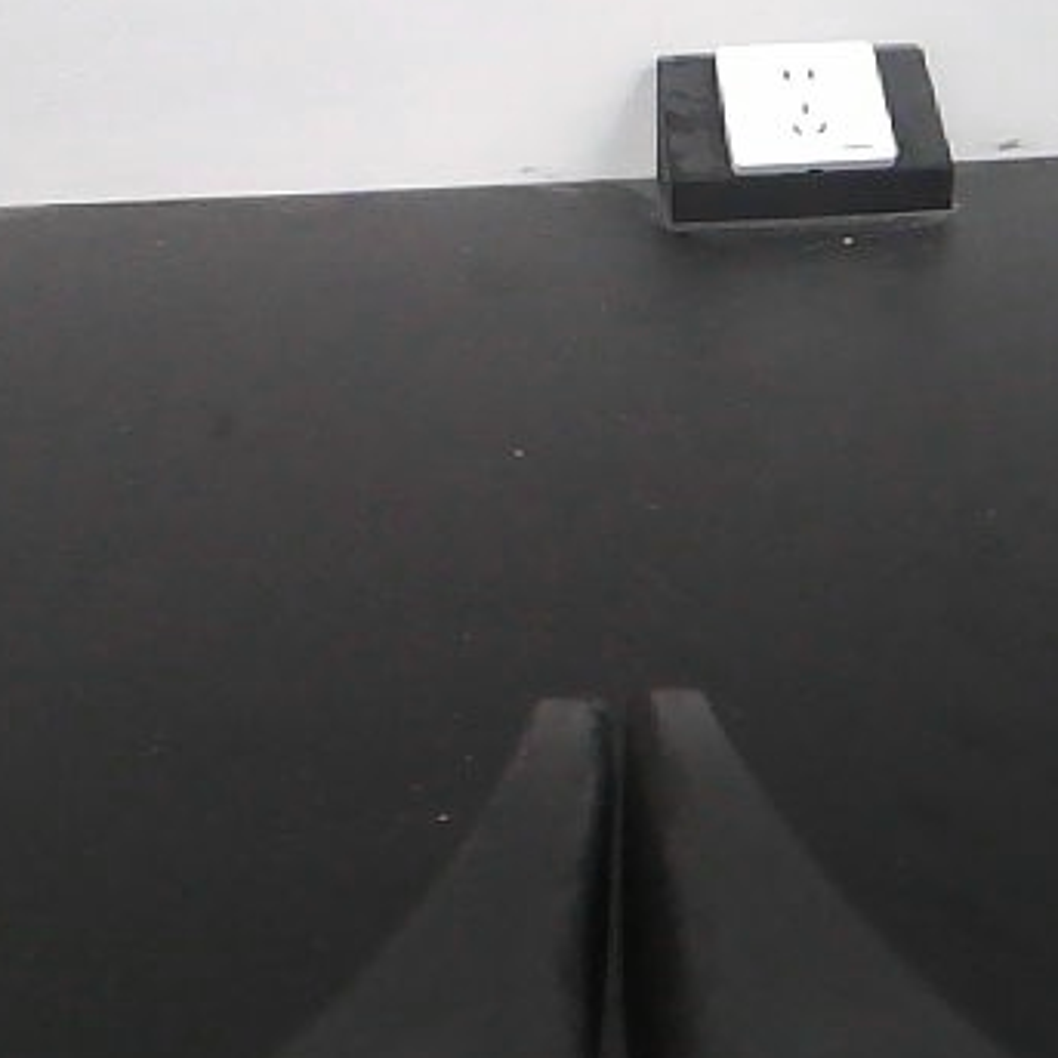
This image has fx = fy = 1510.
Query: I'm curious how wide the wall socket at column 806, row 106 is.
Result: approx. 8.8 cm
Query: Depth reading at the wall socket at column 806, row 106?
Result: approx. 81.0 cm
